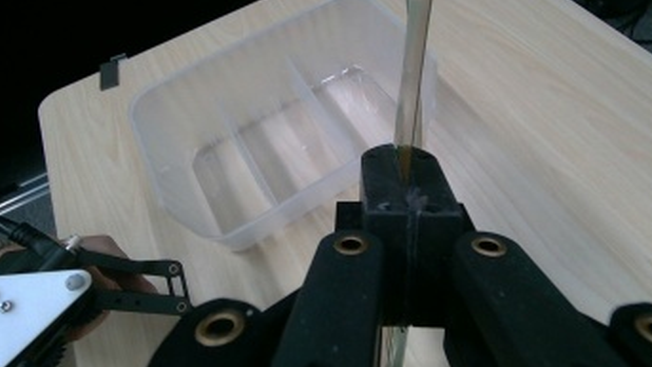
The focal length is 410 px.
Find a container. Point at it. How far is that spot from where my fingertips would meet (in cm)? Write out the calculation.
Where the fingertips would meet: pixel (385, 170), depth ≈ 11.2 cm
Container: pixel (259, 122), depth ≈ 43.2 cm
Forward = object depth − fingertip depth = 43.2 − 11.2 = 32.0 cm
Right of the fingertips ≈ -10.6 cm
Down from the fingertips ≈ -3.1 cm
Straight-line distance = √(forward² + right² + down²) = √(32.0² + (-10.6)² + (-3.1)²) = 33.9 cm
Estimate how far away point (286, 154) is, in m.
0.408
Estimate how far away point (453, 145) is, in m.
0.392
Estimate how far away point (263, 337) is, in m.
0.055
